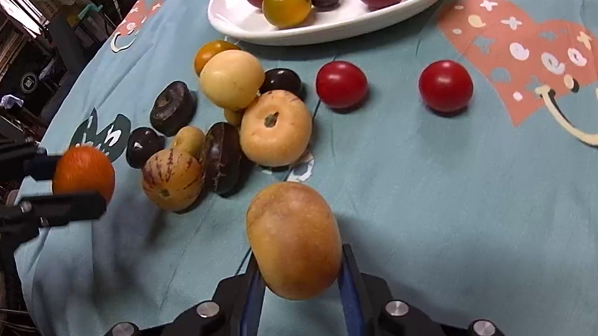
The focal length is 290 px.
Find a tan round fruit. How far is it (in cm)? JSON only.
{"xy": [277, 125], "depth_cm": 16.3}
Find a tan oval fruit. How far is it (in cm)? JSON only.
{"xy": [292, 230], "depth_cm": 9.5}
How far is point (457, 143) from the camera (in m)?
0.150
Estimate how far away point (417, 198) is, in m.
0.145
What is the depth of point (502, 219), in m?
0.124
